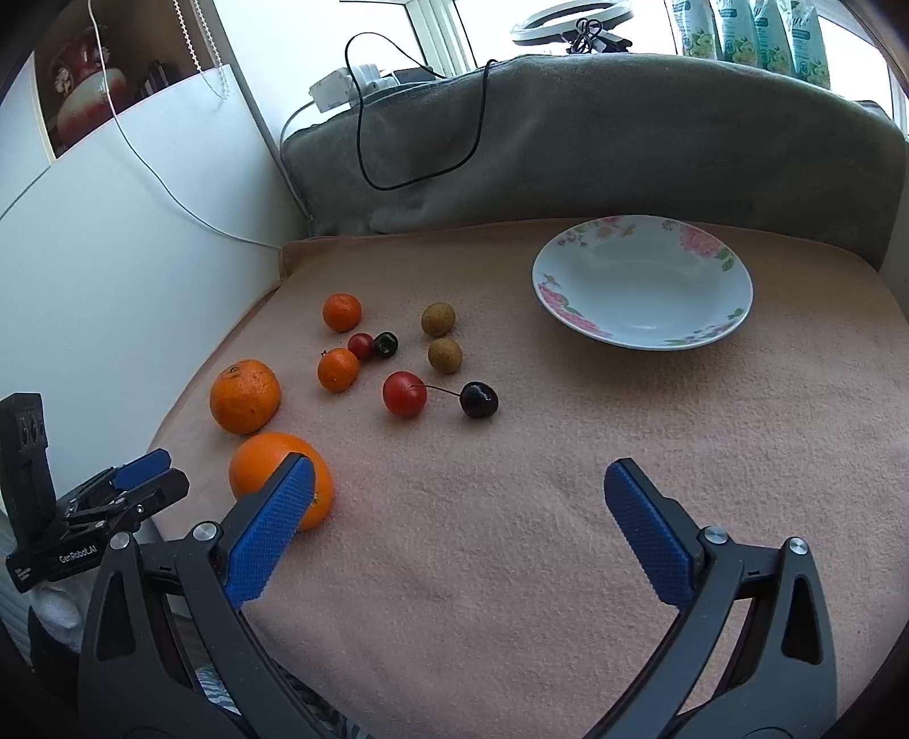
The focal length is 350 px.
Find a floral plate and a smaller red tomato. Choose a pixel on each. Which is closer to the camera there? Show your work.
Floral plate: pixel (629, 281), depth ≈ 26.5 cm
Smaller red tomato: pixel (402, 391), depth ≈ 23.1 cm
Depths: 23.1 < 26.5
Closer to the camera: smaller red tomato
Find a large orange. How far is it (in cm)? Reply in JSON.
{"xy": [244, 398], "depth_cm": 25.9}
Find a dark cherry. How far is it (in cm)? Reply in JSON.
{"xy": [386, 342], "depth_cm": 29.1}
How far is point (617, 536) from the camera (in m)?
0.14
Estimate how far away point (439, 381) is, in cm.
26.1
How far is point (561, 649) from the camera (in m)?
0.11
